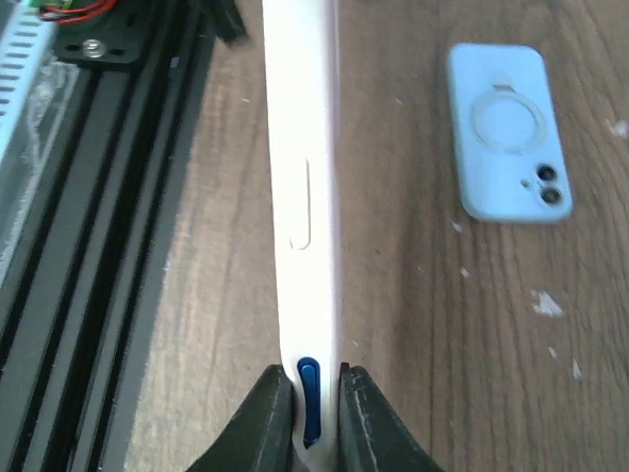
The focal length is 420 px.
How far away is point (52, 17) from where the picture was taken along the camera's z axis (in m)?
0.328

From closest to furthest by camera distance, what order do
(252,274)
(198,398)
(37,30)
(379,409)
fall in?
(379,409) → (198,398) → (252,274) → (37,30)

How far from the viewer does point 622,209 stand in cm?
30.4

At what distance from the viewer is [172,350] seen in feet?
0.843

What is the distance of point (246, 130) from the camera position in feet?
1.034

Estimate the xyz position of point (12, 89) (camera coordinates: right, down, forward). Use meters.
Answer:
(-0.234, -0.113, 0.317)

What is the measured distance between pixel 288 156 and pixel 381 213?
21.9cm

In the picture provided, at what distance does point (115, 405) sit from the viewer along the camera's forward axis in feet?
0.820

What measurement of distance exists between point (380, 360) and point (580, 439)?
0.419 feet

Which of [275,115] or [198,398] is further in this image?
[198,398]

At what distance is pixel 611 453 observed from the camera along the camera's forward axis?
9.71 inches

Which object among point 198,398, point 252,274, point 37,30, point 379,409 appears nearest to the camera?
point 379,409

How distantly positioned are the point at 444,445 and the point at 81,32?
15.74 inches

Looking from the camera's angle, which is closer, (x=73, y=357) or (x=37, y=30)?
(x=73, y=357)

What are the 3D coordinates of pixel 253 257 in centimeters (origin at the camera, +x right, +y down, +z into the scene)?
(-4.1, 1.5, 28.0)

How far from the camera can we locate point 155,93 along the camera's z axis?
32.8cm

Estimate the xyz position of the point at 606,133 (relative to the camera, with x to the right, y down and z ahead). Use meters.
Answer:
(0.229, -0.081, 0.327)

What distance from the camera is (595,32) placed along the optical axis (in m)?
0.364

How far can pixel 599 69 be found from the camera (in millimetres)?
349

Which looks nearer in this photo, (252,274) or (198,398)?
(198,398)

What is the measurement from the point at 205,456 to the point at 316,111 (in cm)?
6.2

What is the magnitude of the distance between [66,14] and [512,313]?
407 mm

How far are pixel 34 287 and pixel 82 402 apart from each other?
82 mm
